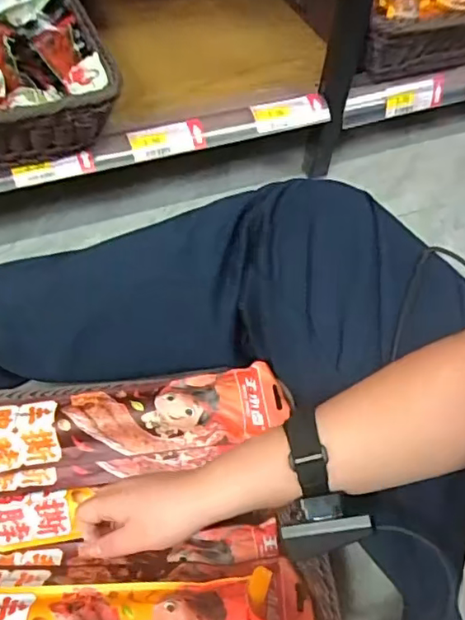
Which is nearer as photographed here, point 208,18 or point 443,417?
point 443,417

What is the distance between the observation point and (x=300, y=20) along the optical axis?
0.933 m

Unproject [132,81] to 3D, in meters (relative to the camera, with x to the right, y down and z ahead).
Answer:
(-0.129, -0.279, 0.785)

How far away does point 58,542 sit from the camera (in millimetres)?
486

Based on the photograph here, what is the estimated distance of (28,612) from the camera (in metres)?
0.380

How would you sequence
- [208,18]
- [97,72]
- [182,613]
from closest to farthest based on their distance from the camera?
[182,613], [97,72], [208,18]

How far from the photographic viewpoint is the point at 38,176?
691mm

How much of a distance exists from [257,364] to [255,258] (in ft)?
0.337

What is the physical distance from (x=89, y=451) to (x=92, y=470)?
1.9cm

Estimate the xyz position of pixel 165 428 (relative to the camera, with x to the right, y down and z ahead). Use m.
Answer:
(-0.064, 0.115, 0.518)

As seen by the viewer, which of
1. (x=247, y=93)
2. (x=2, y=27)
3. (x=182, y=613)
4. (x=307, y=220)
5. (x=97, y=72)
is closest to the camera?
(x=182, y=613)

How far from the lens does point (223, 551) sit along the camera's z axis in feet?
1.566

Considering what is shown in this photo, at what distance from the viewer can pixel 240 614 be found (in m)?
0.386

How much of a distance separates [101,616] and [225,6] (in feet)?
2.821

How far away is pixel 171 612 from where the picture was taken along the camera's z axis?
384mm

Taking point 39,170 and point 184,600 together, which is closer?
point 184,600

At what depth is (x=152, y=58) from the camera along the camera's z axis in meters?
0.812

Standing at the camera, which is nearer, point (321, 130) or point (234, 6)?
point (321, 130)

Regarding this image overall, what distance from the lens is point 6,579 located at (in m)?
0.436

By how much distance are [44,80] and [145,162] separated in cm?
13.7

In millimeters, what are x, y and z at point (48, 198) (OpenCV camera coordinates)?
(-258, -146, 821)

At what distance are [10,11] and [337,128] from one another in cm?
42.6

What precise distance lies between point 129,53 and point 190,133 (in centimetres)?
14.5
